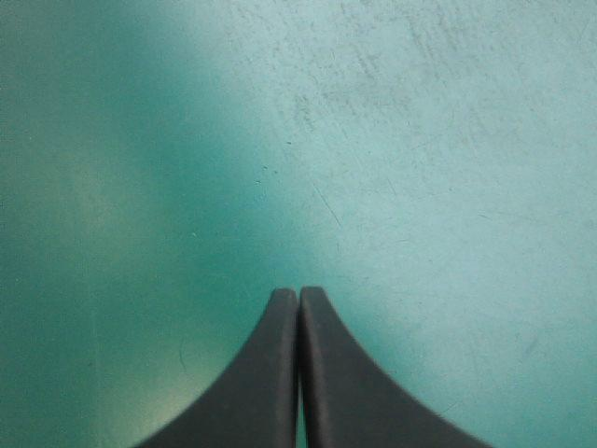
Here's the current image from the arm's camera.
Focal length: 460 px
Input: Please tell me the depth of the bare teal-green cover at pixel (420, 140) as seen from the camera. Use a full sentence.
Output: In camera coordinates, the bare teal-green cover at pixel (420, 140) has a depth of 38.0 centimeters.
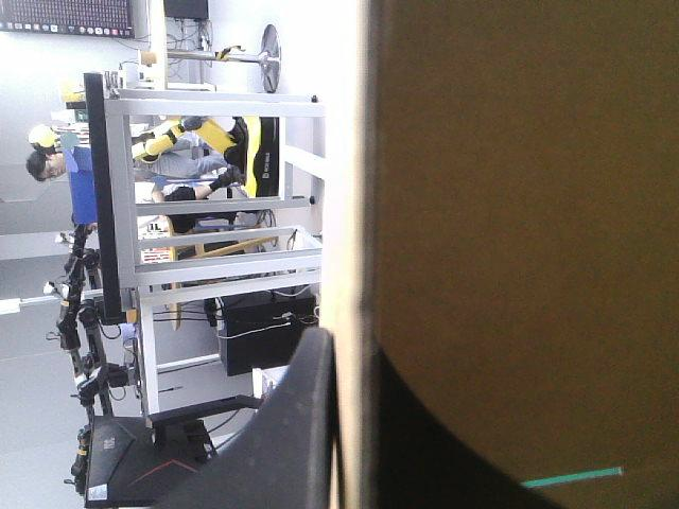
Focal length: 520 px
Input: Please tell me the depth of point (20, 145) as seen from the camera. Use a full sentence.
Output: In camera coordinates, point (20, 145) has a depth of 410.7 centimeters.
